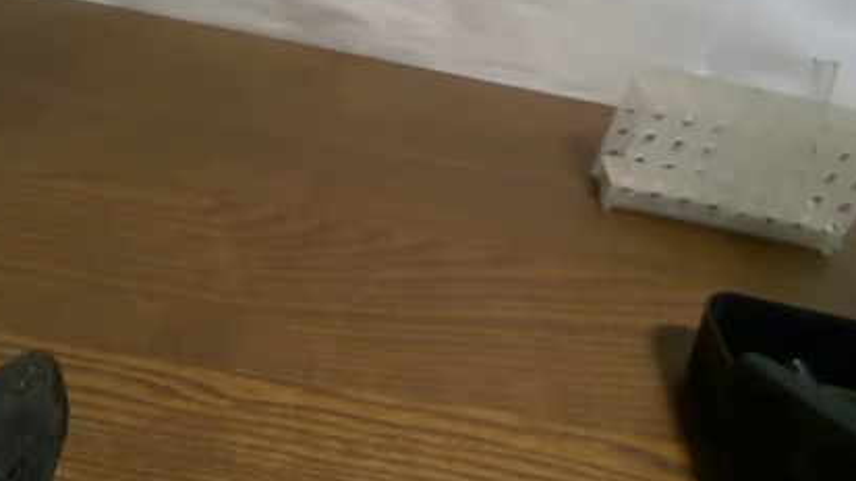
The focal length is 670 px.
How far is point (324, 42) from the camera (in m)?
0.635
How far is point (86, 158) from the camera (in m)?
0.419
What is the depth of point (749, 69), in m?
0.627
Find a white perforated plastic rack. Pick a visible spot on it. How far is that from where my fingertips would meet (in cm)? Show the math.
Where the fingertips would meet: at (389, 395), depth: about 9.6 cm
White perforated plastic rack: at (736, 156), depth: about 46.0 cm
Ahead = object depth - fingertip depth = 46.0 - 9.6 = 36.4 cm
Right of the fingertips: about 24.0 cm
Down from the fingertips: about -2.9 cm
Distance = sqrt(ahead^2 + right^2 + down^2) = sqrt(36.4^2 + 24.0^2 + (-2.9)^2) = 43.7 cm
